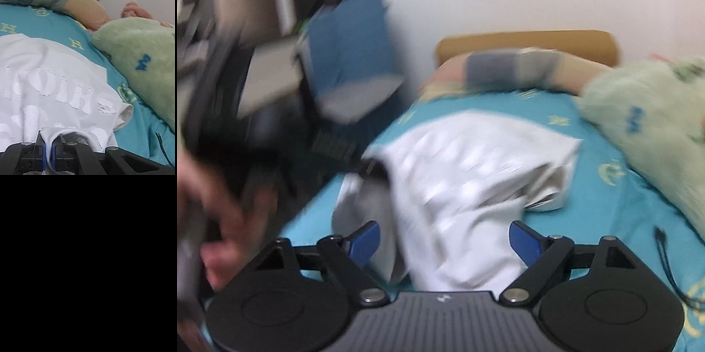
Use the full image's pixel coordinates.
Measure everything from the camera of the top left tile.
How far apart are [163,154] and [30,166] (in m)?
0.39

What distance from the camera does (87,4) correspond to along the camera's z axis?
711 mm

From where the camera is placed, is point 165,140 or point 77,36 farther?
point 77,36

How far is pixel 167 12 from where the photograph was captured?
1069mm

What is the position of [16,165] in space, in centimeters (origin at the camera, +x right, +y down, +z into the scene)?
(-3.0, 3.4, 7.3)

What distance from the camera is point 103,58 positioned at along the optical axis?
0.55m

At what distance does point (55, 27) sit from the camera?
1.865 feet

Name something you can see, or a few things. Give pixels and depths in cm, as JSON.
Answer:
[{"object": "green plush blanket", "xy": [171, 75], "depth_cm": 45.5}]

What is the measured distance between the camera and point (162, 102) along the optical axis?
1.524ft

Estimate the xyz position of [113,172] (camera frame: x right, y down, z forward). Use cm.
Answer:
(1.4, 4.0, 8.4)

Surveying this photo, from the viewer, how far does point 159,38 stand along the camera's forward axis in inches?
19.18

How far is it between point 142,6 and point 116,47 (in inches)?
36.66

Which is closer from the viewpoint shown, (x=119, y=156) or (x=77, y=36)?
(x=119, y=156)

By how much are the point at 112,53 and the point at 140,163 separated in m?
0.46

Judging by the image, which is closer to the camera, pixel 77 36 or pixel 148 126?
pixel 148 126

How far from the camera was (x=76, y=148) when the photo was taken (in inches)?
3.95

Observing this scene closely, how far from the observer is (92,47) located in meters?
0.57

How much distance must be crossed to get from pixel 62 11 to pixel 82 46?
0.22 m
